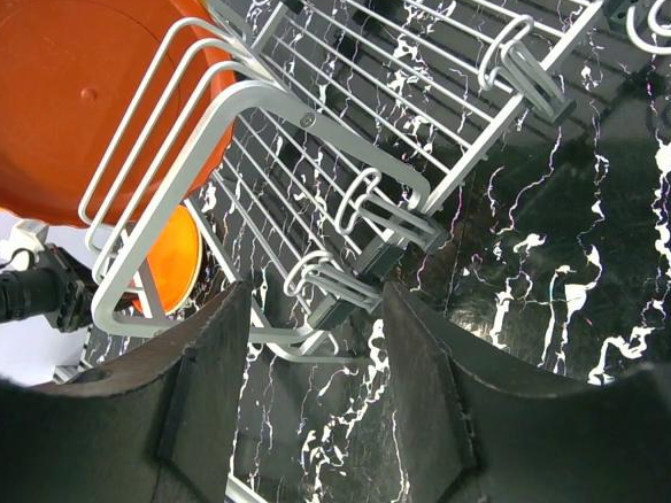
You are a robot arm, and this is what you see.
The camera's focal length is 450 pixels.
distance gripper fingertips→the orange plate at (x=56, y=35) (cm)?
21.3 centimeters.
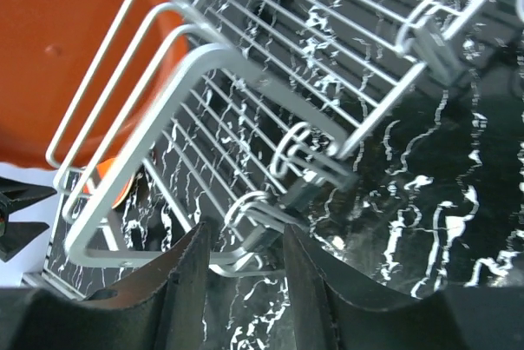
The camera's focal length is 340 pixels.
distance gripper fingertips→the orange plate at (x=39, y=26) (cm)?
18.8 centimeters.
